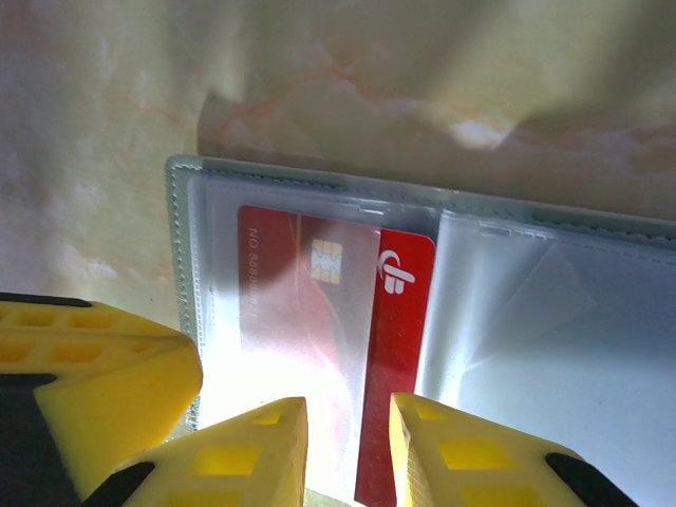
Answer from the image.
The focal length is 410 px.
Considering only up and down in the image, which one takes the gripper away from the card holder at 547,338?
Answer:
down
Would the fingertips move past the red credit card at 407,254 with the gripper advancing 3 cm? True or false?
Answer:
True
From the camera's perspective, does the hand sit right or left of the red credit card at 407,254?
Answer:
left
